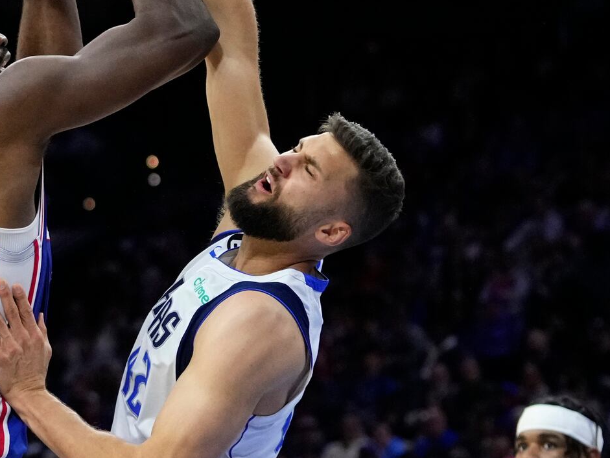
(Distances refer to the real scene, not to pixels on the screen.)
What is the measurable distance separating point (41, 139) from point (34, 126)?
0.06 m

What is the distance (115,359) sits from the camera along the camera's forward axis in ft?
58.8

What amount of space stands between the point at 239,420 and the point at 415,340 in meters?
12.6

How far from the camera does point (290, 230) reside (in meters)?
4.16

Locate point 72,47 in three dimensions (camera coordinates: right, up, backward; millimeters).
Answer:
(-587, 460, -4628)

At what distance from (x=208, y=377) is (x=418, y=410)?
37.7 feet

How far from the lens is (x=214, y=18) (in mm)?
4577

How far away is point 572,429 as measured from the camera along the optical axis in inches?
236

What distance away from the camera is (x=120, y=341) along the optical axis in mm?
18314

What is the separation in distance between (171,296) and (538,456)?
2096 mm

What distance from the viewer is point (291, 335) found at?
398 centimetres

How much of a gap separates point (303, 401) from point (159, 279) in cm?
383

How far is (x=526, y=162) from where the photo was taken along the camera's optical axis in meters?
18.7

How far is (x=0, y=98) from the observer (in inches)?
154

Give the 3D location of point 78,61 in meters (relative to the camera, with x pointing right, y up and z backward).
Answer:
(-0.49, 0.36, -3.92)

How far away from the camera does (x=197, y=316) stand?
4.07 m

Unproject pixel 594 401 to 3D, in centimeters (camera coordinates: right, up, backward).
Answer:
(217, -129, -1402)

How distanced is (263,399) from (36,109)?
2.59ft
